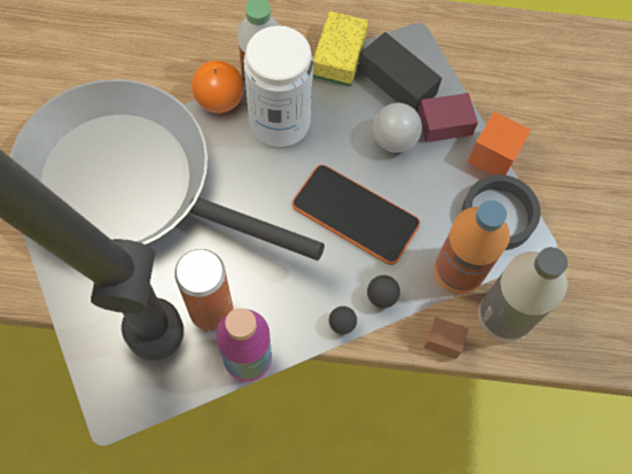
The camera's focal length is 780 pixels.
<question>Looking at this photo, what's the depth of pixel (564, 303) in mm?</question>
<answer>945 millimetres, roughly.</answer>
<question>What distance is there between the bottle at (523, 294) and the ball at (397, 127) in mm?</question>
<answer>Straight line: 280 millimetres.</answer>
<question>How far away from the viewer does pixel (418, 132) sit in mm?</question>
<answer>It's roughly 980 millimetres from the lens.</answer>
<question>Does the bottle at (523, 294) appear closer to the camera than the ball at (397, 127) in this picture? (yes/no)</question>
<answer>yes</answer>
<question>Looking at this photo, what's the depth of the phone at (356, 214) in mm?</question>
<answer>973 millimetres.</answer>
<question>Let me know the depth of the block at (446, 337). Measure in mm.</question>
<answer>It's about 890 millimetres away.</answer>
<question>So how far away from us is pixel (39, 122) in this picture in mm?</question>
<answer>About 978 millimetres.</answer>
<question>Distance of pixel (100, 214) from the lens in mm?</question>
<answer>Estimated at 967 millimetres.</answer>
